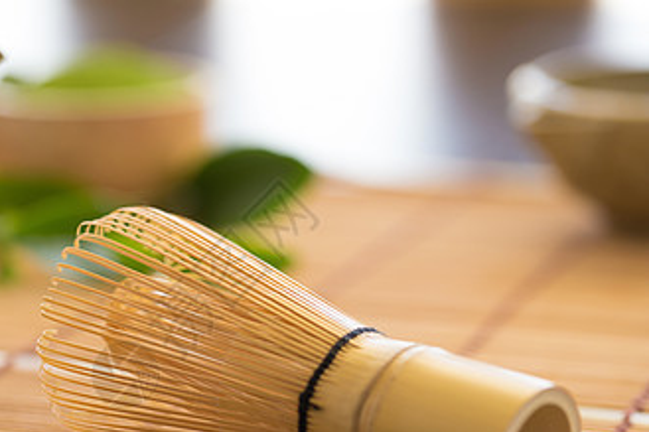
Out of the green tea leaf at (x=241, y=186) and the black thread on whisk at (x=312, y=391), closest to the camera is the black thread on whisk.
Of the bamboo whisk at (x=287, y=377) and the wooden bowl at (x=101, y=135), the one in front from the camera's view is the bamboo whisk.
